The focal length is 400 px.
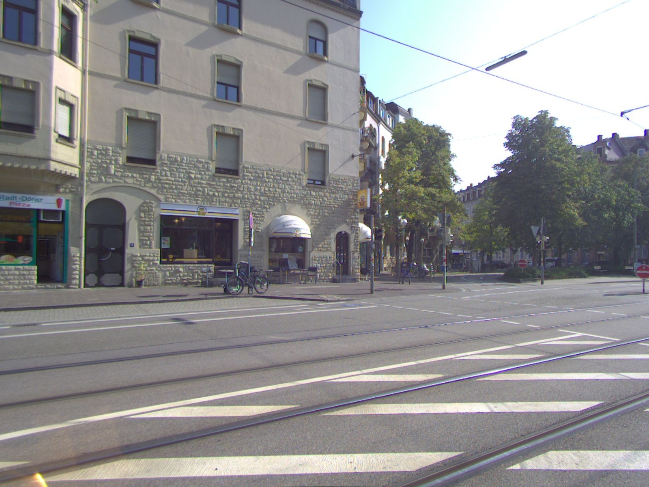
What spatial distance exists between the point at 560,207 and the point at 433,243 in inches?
846

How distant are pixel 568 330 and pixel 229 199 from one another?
1545cm

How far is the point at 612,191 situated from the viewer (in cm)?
3698

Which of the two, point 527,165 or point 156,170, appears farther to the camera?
point 527,165

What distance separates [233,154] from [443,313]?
13.6 m

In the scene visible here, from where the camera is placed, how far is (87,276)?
54.0 feet

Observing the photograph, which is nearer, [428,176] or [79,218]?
[79,218]

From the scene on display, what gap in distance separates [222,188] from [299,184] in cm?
426

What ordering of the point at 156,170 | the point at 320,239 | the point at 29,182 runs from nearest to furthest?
the point at 29,182
the point at 156,170
the point at 320,239

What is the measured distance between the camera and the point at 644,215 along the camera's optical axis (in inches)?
1604

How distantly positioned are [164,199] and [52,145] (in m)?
4.43

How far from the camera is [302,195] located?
21.5m

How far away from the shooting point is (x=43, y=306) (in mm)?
11806

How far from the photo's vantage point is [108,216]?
1694 centimetres

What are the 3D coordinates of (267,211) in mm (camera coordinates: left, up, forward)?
(2914, 1589, 20480)

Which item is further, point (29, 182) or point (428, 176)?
point (428, 176)

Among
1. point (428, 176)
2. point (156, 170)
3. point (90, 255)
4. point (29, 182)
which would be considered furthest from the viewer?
point (428, 176)

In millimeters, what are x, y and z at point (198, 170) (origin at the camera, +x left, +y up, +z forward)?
(5858, 3250, 18695)

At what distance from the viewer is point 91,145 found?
54.0 ft

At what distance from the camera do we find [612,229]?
45.8 meters

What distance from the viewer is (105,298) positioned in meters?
13.0

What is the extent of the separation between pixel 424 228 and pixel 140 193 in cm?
3882

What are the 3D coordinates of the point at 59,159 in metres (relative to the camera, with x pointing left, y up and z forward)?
(10.05, 3.07, 15.27)
